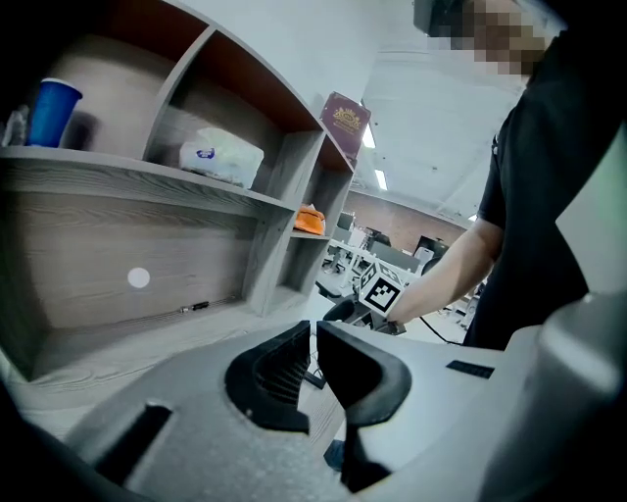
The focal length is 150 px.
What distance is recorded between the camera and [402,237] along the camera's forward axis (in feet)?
14.857

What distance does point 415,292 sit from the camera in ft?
0.821

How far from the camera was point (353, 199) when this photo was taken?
17.305 feet

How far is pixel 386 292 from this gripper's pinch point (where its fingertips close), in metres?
0.189

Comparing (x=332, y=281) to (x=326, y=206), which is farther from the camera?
(x=332, y=281)

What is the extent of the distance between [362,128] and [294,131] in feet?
0.835

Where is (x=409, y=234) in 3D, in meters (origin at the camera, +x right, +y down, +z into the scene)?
(3.246, -0.465, 4.421)

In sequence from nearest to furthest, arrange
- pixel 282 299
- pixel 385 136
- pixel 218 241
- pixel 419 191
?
pixel 218 241, pixel 282 299, pixel 385 136, pixel 419 191

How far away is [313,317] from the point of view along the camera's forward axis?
51.9 cm

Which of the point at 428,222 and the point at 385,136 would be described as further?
the point at 428,222

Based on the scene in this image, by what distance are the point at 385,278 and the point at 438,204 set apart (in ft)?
17.884

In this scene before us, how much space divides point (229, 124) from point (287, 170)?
18.2 centimetres

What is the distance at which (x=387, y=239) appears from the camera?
333.5 cm

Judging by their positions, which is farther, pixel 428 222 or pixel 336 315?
pixel 428 222

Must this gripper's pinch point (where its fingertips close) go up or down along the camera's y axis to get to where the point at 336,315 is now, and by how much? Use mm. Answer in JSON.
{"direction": "down", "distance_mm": 99}

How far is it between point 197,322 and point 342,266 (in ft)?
12.235

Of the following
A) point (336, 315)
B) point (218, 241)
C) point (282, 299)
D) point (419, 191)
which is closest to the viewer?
point (336, 315)

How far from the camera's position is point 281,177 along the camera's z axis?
1.234 ft

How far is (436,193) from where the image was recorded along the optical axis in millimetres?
3388

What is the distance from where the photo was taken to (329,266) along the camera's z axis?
3.644 metres

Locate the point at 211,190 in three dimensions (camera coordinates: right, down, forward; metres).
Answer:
(-0.220, -0.126, 0.272)

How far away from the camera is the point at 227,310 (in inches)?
15.52

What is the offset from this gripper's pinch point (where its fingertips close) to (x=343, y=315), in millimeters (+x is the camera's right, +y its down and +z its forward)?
(63, 100, 211)

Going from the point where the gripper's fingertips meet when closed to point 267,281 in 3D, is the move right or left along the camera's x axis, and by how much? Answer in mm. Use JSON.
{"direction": "left", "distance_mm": 136}

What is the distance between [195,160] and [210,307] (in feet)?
1.288

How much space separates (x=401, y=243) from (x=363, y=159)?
2925mm

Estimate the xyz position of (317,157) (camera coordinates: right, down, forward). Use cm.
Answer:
(1.9, -33.7, 49.5)
